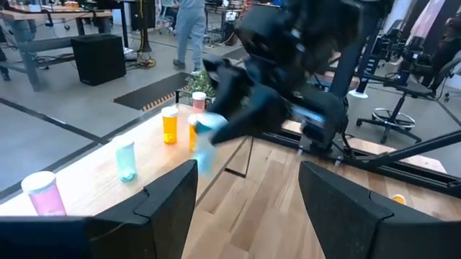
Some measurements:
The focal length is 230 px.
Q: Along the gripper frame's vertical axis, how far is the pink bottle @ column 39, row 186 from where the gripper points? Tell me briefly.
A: Shift 7.0 cm down.
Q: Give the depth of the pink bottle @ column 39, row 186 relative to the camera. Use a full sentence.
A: The depth of the pink bottle @ column 39, row 186 is 22.1 cm.
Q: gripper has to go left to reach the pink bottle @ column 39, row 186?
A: yes
